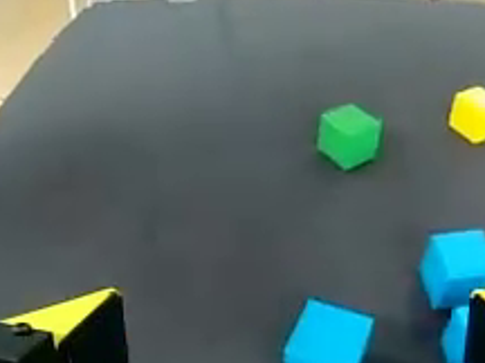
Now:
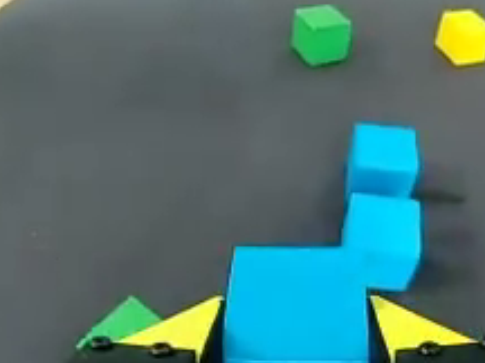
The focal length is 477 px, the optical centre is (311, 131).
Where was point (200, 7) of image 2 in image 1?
[209, 115]
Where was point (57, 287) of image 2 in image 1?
out of view
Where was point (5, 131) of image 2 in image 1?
[44, 287]
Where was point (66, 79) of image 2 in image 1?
[92, 217]
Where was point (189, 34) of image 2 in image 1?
[210, 149]
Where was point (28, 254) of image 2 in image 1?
out of view
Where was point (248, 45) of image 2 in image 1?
[275, 155]
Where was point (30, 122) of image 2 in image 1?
[70, 273]
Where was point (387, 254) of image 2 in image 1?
out of view
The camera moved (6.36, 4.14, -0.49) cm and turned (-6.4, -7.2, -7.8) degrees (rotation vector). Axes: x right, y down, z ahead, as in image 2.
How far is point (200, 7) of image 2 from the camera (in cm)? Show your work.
Match in image 1: (209, 115)
Lens distortion: too large to triangulate
Estimated depth ≈ 38.1 cm
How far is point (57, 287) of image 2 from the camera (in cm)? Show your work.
Match in image 1: out of view, so can't triangulate
Estimated depth ≈ 18.0 cm
